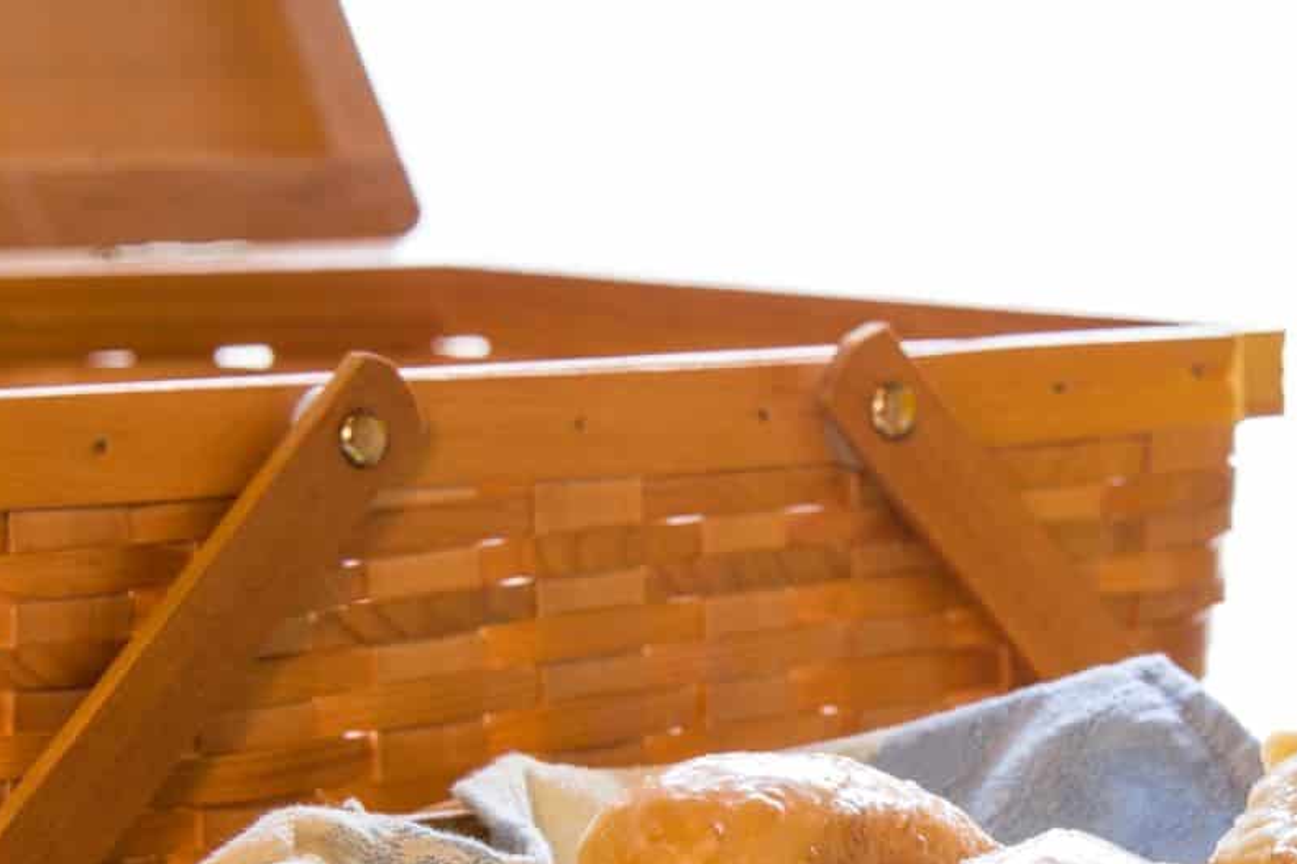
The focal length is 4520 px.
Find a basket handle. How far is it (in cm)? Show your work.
Position in the image: (961, 503)
Edge pixels: (839, 342), (1092, 662)
Size in pixels = √((1092 - 839)² + (662 - 342)²) = 408 px
Real size ≈ 9.5 cm
Depth = focal length × real size / size in pixels = 4520 × 9.5 / 408 = 105.2 cm
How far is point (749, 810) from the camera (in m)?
0.810
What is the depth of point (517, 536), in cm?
99.2
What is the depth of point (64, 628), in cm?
92.3
